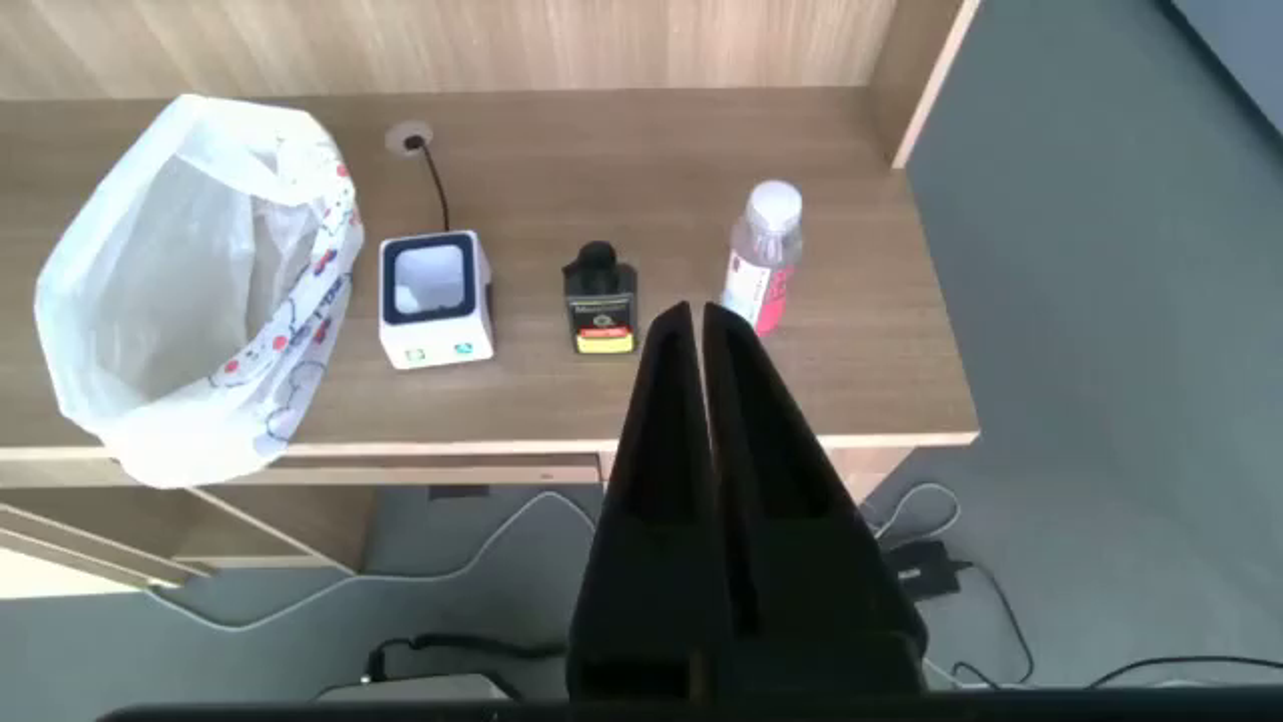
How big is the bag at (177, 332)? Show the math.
Actual span ~ 33.8 cm
Edge pixels: (116, 455), (288, 111)
Apparent span = sqrt((288 - 116)**2 + (455 - 111)**2) = 385 px
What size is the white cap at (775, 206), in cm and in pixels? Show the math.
Actual span ~ 3.6 cm
Edge pixels: (748, 206), (800, 206)
Apparent span = 800 - 748 = 52 px
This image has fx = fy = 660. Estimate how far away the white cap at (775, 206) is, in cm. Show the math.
Depth = focal length * actual span / apparent span = 660 * 3.6 / 52 = 45.7 cm
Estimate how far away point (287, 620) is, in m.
1.15
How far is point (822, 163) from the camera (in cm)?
73.3
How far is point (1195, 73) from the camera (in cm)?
201.6
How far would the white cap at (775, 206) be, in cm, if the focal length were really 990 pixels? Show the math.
Depth = focal length * actual span / apparent span = 990 * 3.6 / 52 = 68.5 cm
